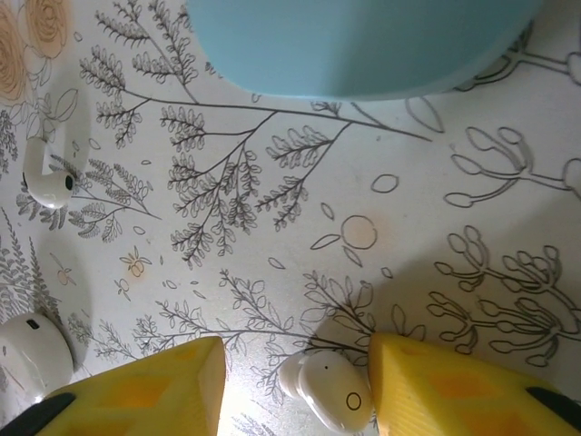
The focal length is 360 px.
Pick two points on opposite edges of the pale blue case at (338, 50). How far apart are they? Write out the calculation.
Actual span ≈ 5.0 cm
Edges: (203, 50), (506, 50)
Apparent span = 506 − 203 = 303 px
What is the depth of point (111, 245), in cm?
14.5
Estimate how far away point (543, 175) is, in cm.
6.5
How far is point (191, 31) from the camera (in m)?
0.097
